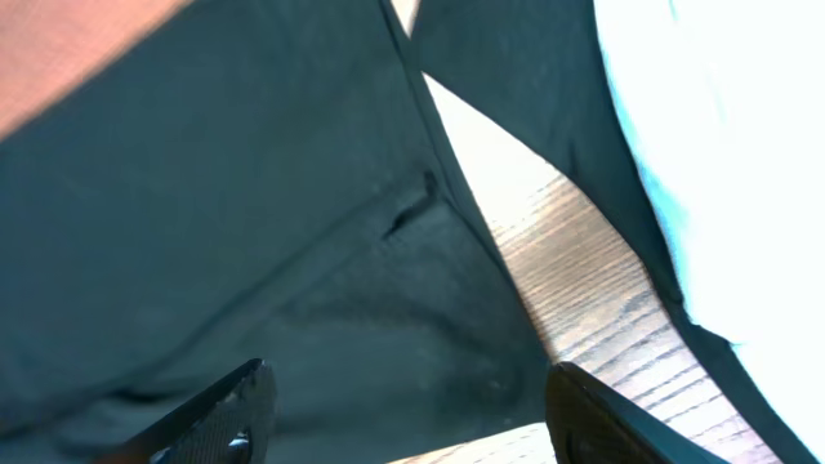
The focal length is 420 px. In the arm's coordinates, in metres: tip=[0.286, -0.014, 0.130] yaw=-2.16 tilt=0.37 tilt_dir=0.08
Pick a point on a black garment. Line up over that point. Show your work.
Black garment: pixel (241, 223)
Where the gripper would land: (469, 258)
Gap right in the image ≈ -0.144 m
Gap up in the image ≈ 0.014 m
Image right, in the arm's axes = (cos(yaw), sin(yaw)) = (cos(-2.16), sin(-2.16)) = (-0.556, -0.831)
Image up, in the arm's axes = (-sin(yaw), cos(yaw)) = (0.831, -0.556)
Move = gap right · image right + gap up · image up = -0.144 · (-0.556, -0.831) + 0.014 · (0.831, -0.556) = (0.092, 0.112) m
New position = tip + move = (0.286, -0.014) + (0.092, 0.112) = (0.378, 0.098) m
Distance to move = √(0.092² + 0.112²) = 0.145 m
Already lined up (within 0.02 m)? 0.145 ≥ 0.02, so no
